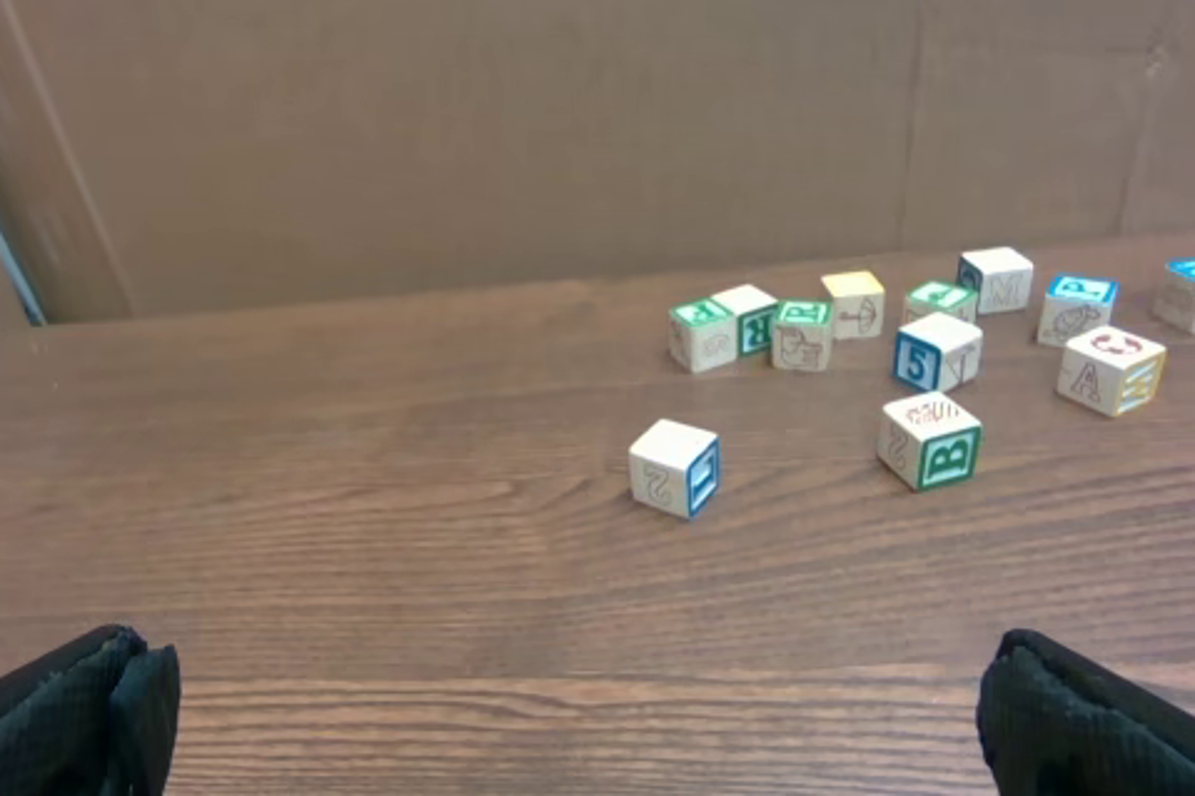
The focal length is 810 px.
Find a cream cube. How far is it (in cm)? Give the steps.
Location: (1113, 363)
Opposite edges: (1095, 408), (1124, 333)
Size in the image = √((1124 − 1095)² + (408 − 333)²) = 80 px
True size ≈ 3.9 cm
Depth = focal length × true size ÷ size in the image = 810 × 3.9 ÷ 80 = 39.5 cm
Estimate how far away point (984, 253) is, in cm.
49.7
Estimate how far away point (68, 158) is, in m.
0.68
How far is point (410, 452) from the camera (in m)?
0.45
